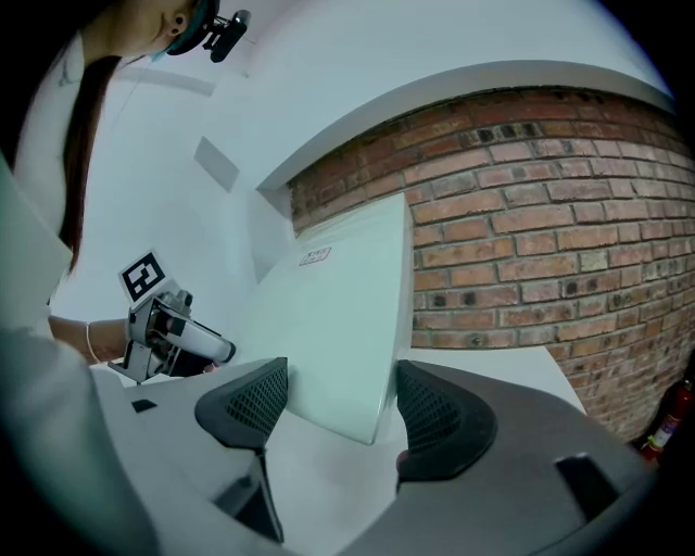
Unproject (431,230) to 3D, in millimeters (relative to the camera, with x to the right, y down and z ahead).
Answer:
(221, -121, 388)

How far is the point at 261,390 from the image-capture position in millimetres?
63

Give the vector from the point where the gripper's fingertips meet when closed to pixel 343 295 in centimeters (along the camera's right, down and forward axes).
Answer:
(0.5, -4.0, 0.8)

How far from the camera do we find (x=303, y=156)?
44.6 cm

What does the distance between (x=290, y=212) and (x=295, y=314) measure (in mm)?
654

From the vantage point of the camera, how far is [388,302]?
10.1 cm

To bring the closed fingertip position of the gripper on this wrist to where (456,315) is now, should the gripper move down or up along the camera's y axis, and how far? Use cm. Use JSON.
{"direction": "down", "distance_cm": 4.7}

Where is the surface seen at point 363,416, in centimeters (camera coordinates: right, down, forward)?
(0.8, 6.4, 6.2)

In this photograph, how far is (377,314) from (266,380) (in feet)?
0.235

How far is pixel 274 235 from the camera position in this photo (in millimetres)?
605

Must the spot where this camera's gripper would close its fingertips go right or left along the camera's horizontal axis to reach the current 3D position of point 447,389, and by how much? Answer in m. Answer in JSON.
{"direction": "right", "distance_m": 0.046}

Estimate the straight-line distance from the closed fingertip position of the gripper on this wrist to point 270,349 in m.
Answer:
0.051

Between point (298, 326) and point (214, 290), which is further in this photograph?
point (214, 290)

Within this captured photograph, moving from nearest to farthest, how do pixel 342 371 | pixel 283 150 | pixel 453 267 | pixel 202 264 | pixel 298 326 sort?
1. pixel 342 371
2. pixel 298 326
3. pixel 453 267
4. pixel 283 150
5. pixel 202 264

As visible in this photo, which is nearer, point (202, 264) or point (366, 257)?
point (366, 257)

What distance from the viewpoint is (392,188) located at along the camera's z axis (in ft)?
1.395

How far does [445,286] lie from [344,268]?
0.366 meters

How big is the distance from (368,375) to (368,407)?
0.016 m

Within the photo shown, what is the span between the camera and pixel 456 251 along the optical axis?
1.185ft

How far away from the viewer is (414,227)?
41.2cm

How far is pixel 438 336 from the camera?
1.346ft

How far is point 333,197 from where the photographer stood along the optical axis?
1.753ft

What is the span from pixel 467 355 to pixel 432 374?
43.2 cm

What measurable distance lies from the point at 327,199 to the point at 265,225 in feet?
0.846

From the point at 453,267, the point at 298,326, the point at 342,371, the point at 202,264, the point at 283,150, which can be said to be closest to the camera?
the point at 342,371

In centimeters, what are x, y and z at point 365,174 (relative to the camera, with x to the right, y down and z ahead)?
(6.0, -32.1, 45.9)

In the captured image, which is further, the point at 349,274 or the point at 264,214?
the point at 264,214
